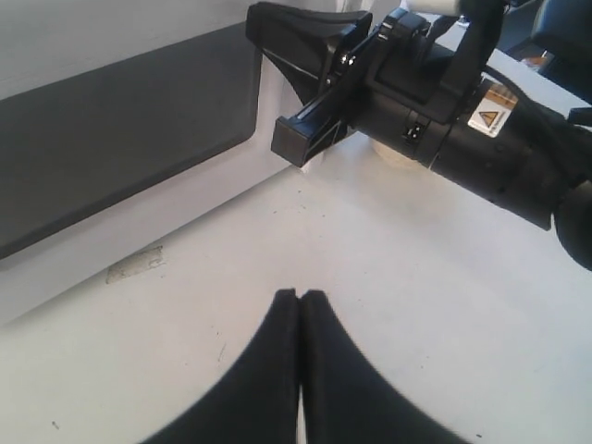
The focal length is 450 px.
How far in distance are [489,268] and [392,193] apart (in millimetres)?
126

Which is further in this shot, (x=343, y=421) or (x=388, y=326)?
(x=388, y=326)

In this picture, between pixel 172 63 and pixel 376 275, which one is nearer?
pixel 172 63

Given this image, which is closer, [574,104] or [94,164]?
[94,164]

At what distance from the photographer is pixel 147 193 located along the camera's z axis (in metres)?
0.331

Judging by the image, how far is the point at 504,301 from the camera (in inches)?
16.91

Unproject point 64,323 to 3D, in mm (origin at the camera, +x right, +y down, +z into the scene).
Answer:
(-186, 98, 371)

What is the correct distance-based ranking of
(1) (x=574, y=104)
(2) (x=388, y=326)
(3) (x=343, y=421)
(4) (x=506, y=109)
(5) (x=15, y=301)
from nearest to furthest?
1. (3) (x=343, y=421)
2. (4) (x=506, y=109)
3. (5) (x=15, y=301)
4. (2) (x=388, y=326)
5. (1) (x=574, y=104)

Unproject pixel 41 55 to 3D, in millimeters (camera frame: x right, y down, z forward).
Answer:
(-114, -66, 207)

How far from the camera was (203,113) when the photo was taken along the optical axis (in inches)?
12.12

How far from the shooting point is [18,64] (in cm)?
20.3

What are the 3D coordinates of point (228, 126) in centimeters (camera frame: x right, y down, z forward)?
(-4.9, -5.6, 33.6)

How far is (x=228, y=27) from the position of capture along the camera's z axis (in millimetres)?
269

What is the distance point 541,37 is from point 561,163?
687 mm

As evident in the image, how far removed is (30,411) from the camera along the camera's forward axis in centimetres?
32.6

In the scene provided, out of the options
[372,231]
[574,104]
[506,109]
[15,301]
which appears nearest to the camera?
[506,109]

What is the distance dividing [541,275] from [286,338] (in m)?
0.443

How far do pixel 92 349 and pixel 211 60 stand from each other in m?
0.242

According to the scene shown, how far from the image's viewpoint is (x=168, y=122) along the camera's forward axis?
29.2 cm

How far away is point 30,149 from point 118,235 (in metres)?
0.117

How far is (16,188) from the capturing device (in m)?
0.250

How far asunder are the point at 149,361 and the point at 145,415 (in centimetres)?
4.0

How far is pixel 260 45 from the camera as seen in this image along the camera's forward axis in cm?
28.0
